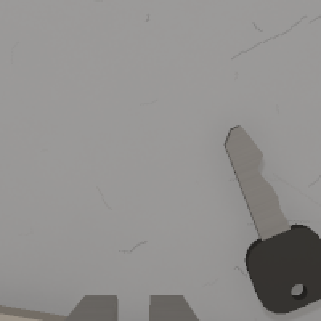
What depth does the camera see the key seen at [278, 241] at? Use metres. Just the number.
0.168

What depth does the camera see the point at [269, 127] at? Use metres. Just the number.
0.167

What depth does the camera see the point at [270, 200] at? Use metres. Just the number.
0.167

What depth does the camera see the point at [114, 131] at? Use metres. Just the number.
0.163

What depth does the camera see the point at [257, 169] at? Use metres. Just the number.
0.168

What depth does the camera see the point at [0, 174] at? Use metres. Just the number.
0.162

